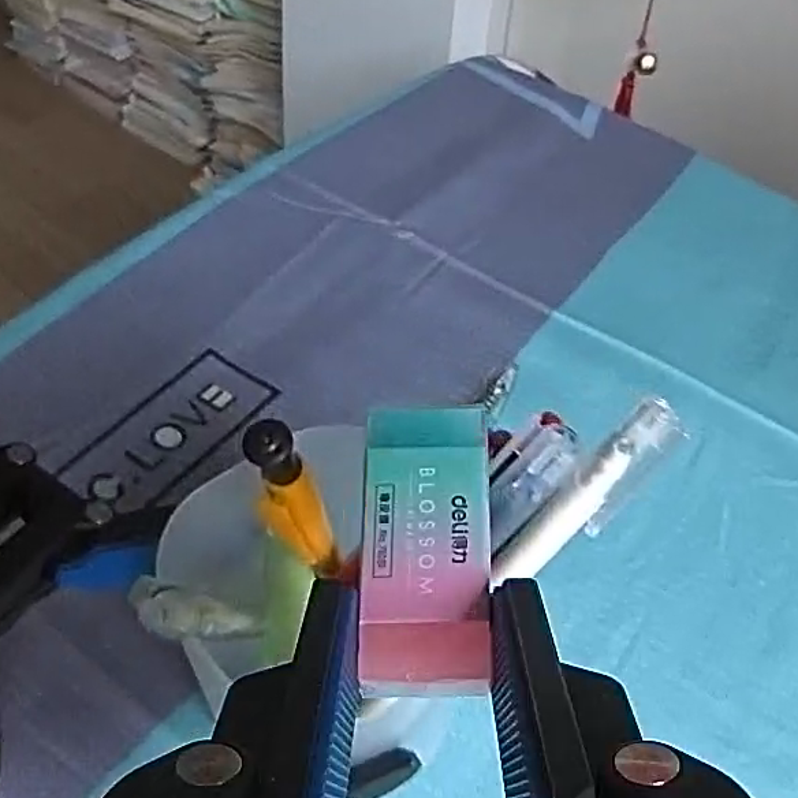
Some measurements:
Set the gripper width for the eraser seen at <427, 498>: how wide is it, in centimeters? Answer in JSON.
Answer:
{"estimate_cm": 1.9}
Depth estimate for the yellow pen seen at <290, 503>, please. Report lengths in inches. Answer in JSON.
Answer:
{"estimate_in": 6.4}
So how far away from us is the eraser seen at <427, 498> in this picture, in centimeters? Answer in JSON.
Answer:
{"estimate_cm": 13.5}
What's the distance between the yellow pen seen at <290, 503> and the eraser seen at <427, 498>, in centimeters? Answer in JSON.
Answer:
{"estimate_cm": 4.0}
